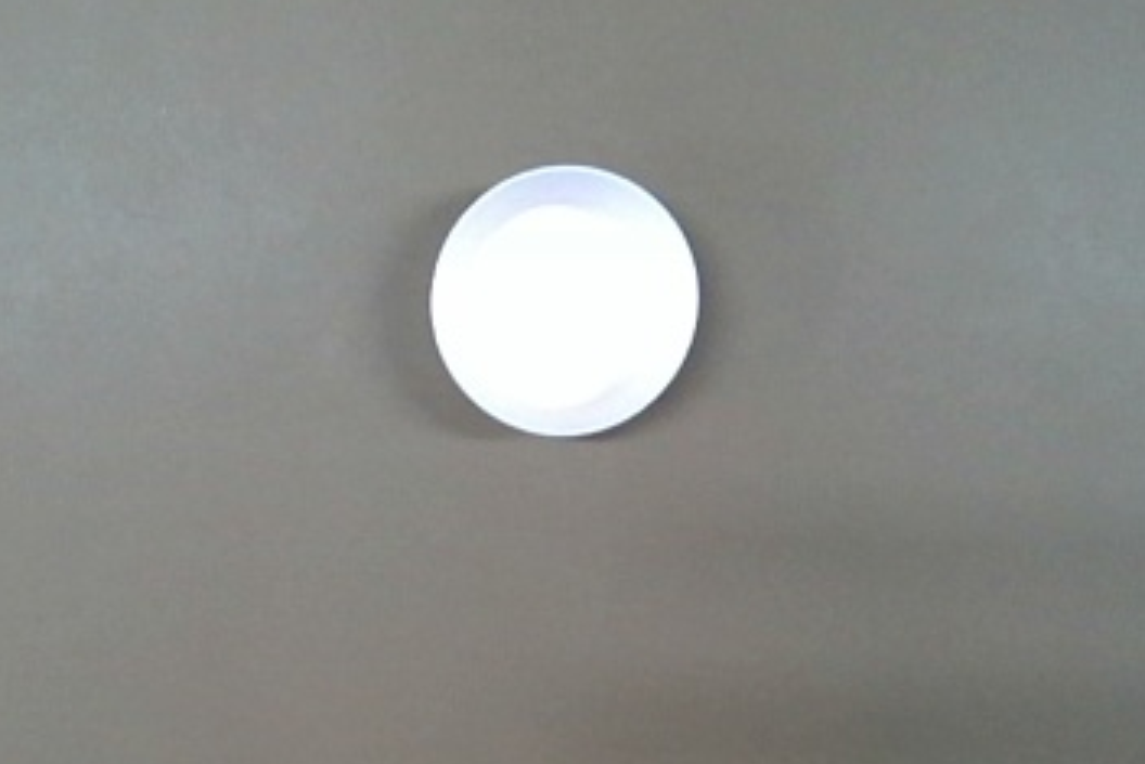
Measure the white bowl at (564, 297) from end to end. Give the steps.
Actual size ≈ 12.3 cm
Opposite edges: (565, 167), (565, 437)
Apparent size = 437 − 167 = 270 px
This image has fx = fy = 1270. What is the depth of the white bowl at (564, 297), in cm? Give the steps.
Distance = focal length × actual size / apparent size = 1270 × 12.3 / 270 = 57.9 cm
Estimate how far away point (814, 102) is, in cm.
59.0
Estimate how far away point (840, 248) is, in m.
0.601
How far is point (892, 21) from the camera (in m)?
0.583
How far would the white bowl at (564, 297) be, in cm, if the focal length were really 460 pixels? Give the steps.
Distance = focal length × actual size / apparent size = 460 × 12.3 / 270 = 21.0 cm
